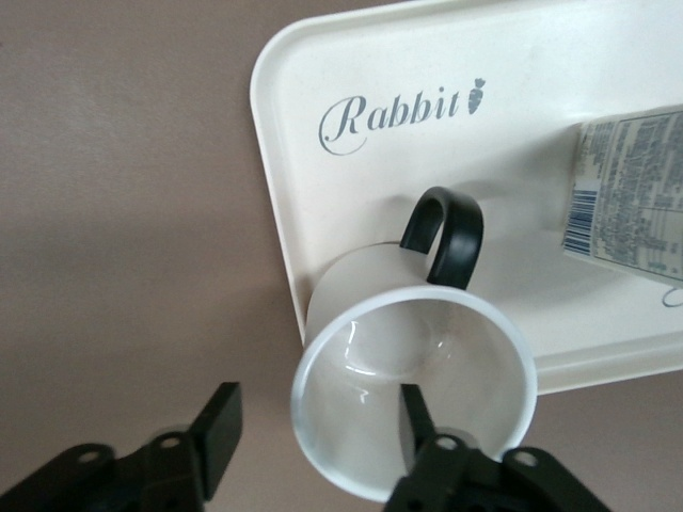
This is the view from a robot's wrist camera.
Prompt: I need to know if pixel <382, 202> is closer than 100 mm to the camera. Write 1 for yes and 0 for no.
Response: 0

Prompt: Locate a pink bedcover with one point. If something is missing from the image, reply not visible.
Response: not visible

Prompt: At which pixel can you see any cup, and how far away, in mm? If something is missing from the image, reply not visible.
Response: <361, 400>, 226 mm

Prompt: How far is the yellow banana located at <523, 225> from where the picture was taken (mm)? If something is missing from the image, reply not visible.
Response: not visible

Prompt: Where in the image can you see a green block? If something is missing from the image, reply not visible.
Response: not visible

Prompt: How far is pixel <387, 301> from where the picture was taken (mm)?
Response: 146

